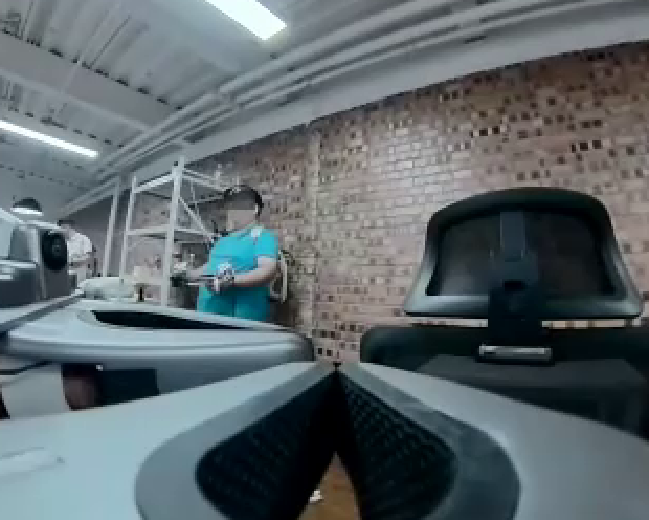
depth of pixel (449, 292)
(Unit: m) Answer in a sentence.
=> Looking through the camera, pixel (449, 292) is about 0.473 m away.
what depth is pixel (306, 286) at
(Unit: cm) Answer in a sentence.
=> Pixel (306, 286) lies at roughly 222.0 cm from the camera.
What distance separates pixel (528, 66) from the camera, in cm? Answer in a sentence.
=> Pixel (528, 66) has a depth from the camera of 138.8 cm.
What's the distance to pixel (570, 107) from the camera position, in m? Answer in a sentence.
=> From where the picture was taken, pixel (570, 107) is about 1.268 m away.
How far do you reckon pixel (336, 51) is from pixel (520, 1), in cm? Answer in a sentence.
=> The direct distance between pixel (336, 51) and pixel (520, 1) works out to 119.5 cm.
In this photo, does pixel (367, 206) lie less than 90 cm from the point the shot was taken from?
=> no
